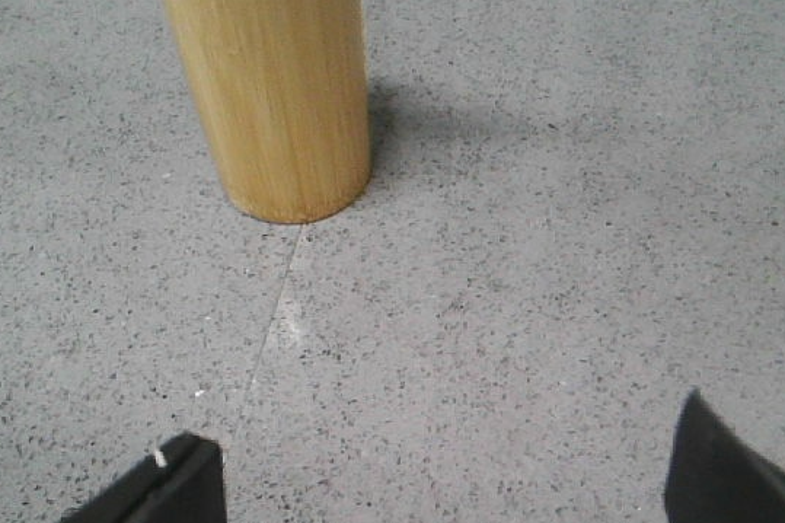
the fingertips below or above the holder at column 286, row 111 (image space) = below
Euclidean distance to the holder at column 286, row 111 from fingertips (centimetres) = 22.5
